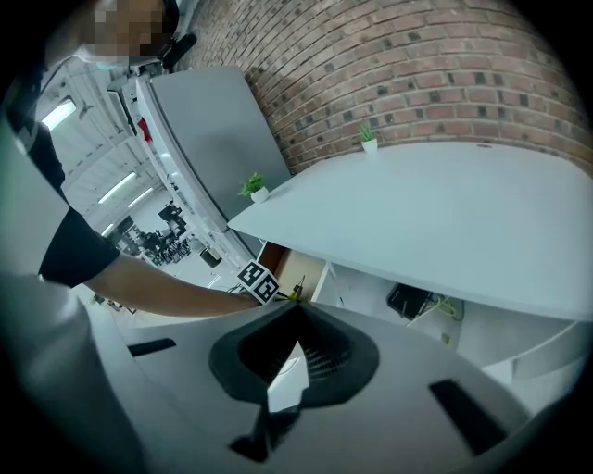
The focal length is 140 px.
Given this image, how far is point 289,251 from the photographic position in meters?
0.558

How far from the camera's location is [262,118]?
64.7 centimetres

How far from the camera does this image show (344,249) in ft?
0.496

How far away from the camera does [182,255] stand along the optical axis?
301.1 cm

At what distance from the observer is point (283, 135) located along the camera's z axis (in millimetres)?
745

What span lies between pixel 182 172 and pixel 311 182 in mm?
507

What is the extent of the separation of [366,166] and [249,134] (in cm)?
60.5

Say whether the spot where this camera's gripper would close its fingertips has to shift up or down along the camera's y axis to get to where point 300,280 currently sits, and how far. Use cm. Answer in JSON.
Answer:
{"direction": "down", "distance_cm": 10.4}

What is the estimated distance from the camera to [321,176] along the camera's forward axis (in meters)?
0.439

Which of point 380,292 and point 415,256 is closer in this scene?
point 415,256

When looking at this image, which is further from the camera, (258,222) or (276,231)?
(258,222)

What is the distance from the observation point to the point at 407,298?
1.968 ft

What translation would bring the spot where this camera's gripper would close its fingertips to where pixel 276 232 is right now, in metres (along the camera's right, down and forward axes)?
(-0.030, -0.056, 0.139)

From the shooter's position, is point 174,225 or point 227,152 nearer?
point 227,152

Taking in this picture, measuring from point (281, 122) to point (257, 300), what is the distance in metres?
0.888

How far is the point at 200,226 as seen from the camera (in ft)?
3.077

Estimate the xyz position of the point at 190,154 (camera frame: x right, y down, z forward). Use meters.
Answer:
(-0.440, -0.329, 0.448)

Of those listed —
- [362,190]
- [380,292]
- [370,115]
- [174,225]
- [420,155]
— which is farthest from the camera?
[174,225]

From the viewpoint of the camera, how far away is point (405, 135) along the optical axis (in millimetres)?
396

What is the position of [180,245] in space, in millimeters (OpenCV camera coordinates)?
(-3046, 301, 3023)

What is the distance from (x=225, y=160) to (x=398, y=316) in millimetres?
1155

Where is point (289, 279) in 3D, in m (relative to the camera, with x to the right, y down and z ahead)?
(-0.029, 0.162, 0.493)

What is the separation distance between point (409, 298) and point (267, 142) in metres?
1.152

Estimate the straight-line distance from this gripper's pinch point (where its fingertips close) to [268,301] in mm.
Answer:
237

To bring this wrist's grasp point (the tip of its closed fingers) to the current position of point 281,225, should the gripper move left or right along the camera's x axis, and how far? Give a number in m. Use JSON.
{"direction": "left", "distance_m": 0.024}

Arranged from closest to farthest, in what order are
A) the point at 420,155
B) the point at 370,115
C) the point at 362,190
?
the point at 362,190, the point at 420,155, the point at 370,115

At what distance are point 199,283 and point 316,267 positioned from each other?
2032mm
